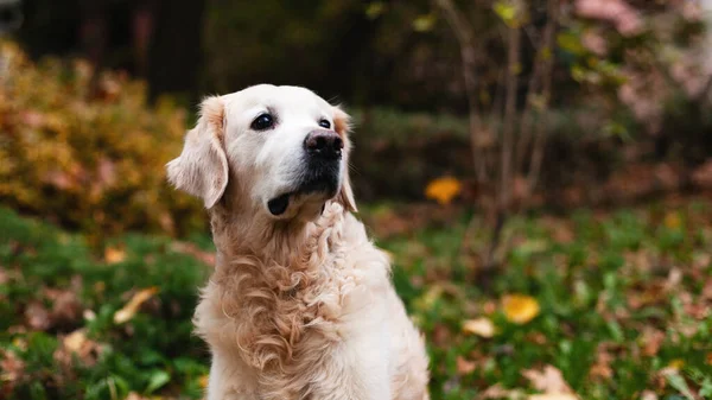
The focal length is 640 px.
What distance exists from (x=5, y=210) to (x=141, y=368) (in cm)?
223

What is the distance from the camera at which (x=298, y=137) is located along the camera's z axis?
7.66ft

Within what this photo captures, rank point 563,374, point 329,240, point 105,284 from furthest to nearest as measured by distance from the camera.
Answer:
point 105,284 > point 563,374 > point 329,240

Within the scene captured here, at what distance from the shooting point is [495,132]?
875 cm

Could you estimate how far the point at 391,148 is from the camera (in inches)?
364

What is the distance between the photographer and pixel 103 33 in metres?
12.2

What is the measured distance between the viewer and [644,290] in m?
4.96

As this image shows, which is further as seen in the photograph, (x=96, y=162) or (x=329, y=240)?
(x=96, y=162)

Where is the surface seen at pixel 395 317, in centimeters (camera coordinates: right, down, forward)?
(16, 48, 261)

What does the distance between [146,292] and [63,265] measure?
3.34 ft

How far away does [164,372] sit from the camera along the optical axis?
11.6ft

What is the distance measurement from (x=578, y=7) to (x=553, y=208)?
3148 mm

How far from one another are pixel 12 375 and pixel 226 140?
1.74 meters

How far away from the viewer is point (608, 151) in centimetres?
927

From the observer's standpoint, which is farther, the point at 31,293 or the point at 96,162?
the point at 96,162

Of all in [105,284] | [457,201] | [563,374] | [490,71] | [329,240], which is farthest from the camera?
[457,201]

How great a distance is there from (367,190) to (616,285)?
199 inches

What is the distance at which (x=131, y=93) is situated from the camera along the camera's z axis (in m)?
8.16

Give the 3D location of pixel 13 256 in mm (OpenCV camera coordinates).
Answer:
(-2433, 405, 4555)

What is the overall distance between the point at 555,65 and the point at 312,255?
8.00m

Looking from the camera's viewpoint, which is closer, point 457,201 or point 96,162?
point 96,162

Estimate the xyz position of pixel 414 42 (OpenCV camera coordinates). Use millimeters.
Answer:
(941, -2530, 10273)

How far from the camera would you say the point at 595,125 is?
9227mm
